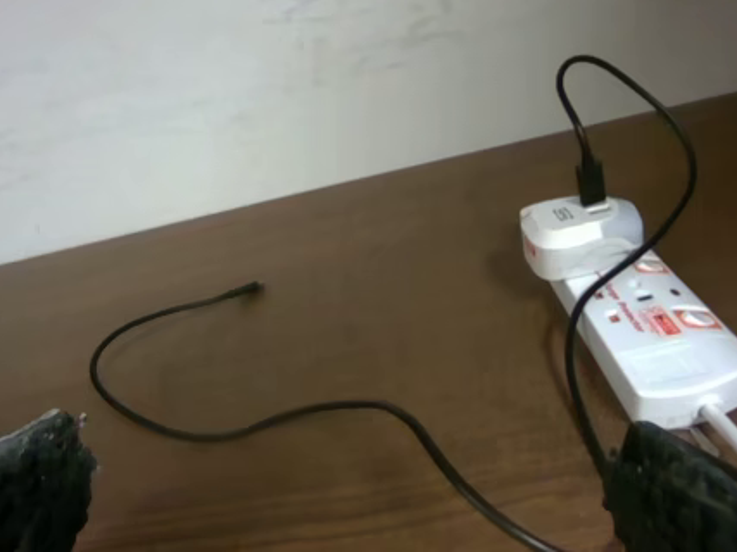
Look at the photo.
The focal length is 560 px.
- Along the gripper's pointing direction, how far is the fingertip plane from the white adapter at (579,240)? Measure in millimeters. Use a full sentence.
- To be level with the white adapter at (579,240), the gripper must still advance 239mm.
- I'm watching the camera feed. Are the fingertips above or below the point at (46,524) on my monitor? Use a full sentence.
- In the picture, the fingertips are above the point at (46,524).
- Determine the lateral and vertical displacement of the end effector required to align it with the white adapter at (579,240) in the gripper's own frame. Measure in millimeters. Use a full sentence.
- The sideways and vertical offset from the gripper's axis to the white adapter at (579,240) is 135mm right and 71mm down.
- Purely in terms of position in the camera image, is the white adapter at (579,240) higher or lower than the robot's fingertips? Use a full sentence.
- In the camera image, the white adapter at (579,240) appears higher than the robot's fingertips.
